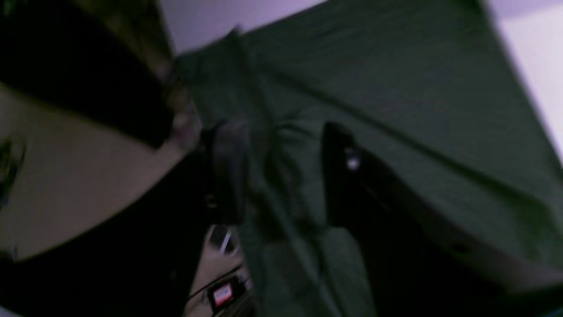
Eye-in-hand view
Compute the depth of the surface at (x=298, y=296) in camera coordinates. Use centimeters. Answer in JSON.
=> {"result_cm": 27}
farther from camera: the surface at (x=245, y=90) or the surface at (x=115, y=164)? Answer in JSON.
=> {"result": "surface at (x=115, y=164)"}
how far away is the surface at (x=520, y=121) from the camera in this shot
Use centimeters. Answer in JSON.
=> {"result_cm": 25}
